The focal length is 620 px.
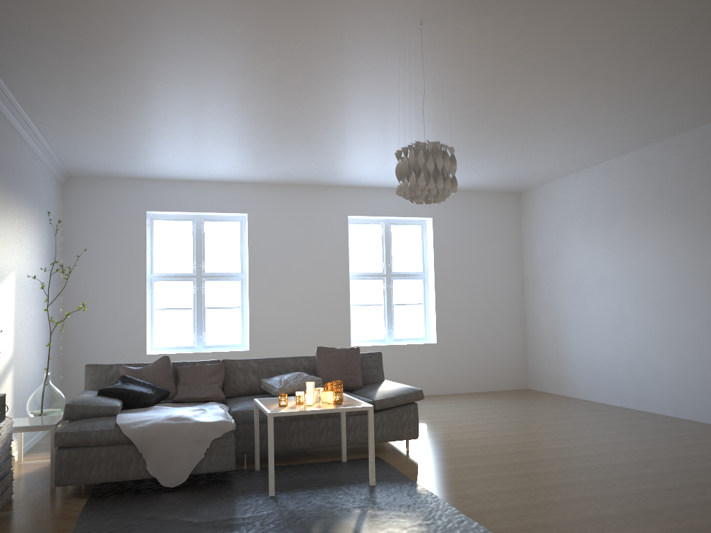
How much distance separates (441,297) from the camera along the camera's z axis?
8397 mm

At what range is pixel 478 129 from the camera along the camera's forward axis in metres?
5.73

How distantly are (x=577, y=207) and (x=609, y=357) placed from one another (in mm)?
1868

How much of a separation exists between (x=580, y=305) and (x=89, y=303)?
5.85 meters

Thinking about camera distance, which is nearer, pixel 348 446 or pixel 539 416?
pixel 348 446

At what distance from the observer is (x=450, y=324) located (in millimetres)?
8399

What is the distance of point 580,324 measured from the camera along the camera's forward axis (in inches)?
297

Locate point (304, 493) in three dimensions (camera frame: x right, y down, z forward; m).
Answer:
(-0.31, 1.33, 3.76)

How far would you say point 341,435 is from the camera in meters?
4.59

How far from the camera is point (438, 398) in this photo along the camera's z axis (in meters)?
7.88

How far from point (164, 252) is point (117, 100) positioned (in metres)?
3.13

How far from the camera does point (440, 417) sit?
6453mm

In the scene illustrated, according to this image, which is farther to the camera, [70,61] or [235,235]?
[235,235]

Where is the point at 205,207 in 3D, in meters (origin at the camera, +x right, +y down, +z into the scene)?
(-1.84, -0.85, 7.59)

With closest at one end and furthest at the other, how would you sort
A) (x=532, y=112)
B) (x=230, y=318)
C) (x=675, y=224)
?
(x=532, y=112), (x=675, y=224), (x=230, y=318)

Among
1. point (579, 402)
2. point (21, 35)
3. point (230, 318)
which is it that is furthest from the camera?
point (230, 318)

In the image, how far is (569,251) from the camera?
774 cm

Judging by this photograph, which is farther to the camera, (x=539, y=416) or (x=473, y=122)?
(x=539, y=416)

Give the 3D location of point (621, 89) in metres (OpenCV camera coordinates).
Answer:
(2.07, -1.45, 4.78)

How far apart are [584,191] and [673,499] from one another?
468cm

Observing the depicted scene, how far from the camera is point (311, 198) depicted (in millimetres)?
7971

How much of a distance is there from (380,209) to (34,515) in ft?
18.6

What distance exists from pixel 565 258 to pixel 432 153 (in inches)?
195
